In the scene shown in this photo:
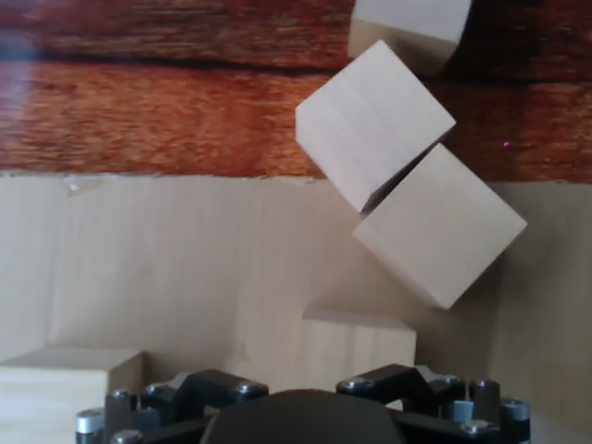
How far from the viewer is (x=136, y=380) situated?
1.064 feet

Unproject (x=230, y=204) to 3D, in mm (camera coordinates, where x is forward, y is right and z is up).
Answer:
(345, -41, 11)

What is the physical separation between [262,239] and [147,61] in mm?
136

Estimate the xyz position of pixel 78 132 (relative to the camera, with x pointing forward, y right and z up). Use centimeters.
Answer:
(35.6, -13.7, 5.6)

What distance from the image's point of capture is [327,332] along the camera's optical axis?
0.908 ft

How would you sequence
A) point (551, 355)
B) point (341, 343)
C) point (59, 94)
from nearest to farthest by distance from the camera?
point (341, 343)
point (551, 355)
point (59, 94)

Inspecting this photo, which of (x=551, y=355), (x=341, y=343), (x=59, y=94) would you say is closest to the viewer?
(x=341, y=343)

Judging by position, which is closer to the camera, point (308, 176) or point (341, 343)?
point (341, 343)

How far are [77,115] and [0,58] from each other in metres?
0.062

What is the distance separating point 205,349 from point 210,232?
0.071m

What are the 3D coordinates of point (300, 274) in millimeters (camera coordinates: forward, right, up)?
(339, 3, -32)

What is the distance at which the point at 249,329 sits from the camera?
0.338m

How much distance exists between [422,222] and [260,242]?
0.106m

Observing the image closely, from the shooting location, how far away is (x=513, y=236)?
0.277 metres

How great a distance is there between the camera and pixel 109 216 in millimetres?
347

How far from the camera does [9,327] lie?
342 millimetres

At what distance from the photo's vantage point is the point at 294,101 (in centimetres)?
35.3

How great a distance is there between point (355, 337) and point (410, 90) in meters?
0.130

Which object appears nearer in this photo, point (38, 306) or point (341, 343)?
point (341, 343)

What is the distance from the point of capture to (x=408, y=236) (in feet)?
0.920

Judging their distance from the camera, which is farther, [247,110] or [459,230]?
[247,110]

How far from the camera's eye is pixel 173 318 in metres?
0.340

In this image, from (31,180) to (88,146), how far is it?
40 millimetres
